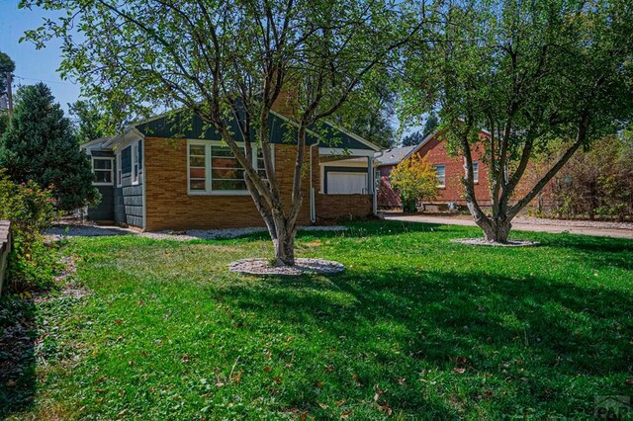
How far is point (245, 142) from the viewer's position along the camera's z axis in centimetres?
697

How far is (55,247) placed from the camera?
666 cm

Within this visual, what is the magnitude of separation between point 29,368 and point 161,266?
389 centimetres

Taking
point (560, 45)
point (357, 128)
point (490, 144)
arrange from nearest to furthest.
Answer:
1. point (560, 45)
2. point (490, 144)
3. point (357, 128)

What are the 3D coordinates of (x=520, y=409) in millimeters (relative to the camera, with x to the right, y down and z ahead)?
(1195, 1166, 2656)

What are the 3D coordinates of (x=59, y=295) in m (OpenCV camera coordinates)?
(-2.85, 0.95, 5.04)

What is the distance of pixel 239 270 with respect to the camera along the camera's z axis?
259 inches

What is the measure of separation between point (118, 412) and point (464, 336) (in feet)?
8.80

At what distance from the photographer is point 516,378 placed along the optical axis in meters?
3.07

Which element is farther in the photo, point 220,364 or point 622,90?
point 622,90

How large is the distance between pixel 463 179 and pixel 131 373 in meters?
8.81

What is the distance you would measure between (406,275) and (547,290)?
173 cm

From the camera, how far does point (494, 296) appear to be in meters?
5.04

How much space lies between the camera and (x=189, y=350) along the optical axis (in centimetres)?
344

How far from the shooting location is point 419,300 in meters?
4.86

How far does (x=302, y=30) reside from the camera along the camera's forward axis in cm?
600

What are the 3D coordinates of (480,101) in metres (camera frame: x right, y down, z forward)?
(3.22, -2.15, 8.92)

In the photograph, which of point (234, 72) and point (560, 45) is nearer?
point (234, 72)

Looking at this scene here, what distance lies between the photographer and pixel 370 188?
18.2 m

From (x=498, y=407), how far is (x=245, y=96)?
5.49 metres

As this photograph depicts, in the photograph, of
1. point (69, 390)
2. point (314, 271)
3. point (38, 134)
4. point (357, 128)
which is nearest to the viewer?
point (69, 390)

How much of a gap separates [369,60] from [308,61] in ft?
2.73

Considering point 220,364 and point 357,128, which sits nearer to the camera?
point 220,364
